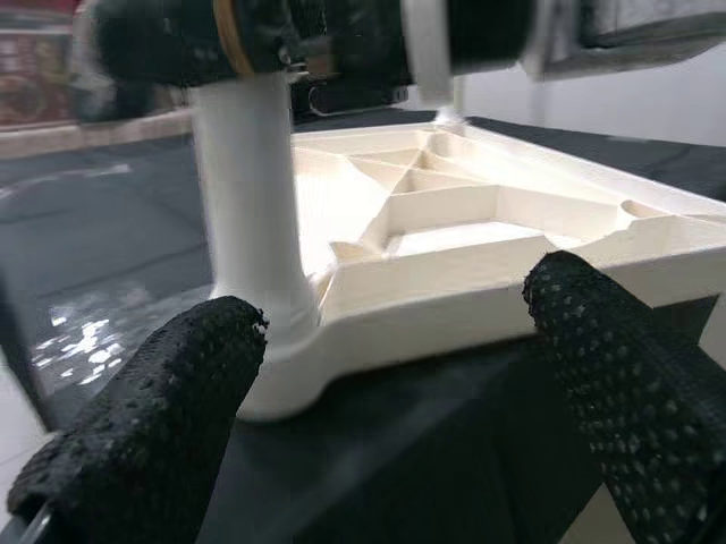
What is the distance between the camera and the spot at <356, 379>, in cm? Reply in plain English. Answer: From the viewpoint of this photo, the spot at <356, 379> is 21.7 cm away.
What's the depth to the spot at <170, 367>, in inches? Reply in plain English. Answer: From the lens, the spot at <170, 367> is about 2.6 in away.
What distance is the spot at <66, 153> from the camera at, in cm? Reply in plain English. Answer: The spot at <66, 153> appears at a camera distance of 72.4 cm.
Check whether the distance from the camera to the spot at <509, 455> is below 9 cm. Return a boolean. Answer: False
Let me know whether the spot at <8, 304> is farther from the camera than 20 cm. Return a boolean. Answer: True
